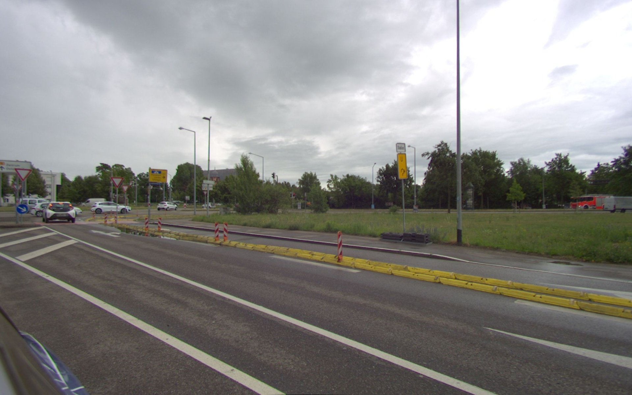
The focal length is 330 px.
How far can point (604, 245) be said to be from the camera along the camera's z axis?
369 inches

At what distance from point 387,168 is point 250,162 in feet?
149

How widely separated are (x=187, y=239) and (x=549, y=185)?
290ft

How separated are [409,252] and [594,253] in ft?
15.3

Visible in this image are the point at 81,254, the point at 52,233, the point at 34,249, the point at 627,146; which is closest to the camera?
the point at 81,254

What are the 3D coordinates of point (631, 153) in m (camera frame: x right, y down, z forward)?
(48.01, -6.20, 49.17)

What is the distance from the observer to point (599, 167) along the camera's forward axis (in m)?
77.6

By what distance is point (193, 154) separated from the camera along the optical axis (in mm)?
38016

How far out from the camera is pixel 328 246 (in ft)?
38.0

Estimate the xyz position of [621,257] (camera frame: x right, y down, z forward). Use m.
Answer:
(7.74, 1.48, 8.18)

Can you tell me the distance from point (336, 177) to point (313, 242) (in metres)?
65.4

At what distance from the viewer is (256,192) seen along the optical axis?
34.4m

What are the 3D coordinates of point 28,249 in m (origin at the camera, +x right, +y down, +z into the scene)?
(-8.83, 1.61, 10.25)

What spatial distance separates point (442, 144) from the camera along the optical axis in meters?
49.1

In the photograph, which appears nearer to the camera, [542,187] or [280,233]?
[280,233]

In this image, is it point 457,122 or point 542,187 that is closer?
point 457,122

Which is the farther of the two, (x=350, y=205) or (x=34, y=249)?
(x=350, y=205)

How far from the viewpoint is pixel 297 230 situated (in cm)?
1648

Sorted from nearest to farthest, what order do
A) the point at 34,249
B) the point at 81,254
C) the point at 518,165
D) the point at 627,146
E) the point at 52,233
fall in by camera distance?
the point at 81,254 → the point at 34,249 → the point at 52,233 → the point at 627,146 → the point at 518,165

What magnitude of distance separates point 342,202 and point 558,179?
49.4 metres

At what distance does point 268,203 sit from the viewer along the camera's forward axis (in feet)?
116

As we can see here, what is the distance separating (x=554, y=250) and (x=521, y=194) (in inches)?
1781

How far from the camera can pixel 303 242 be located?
42.2ft
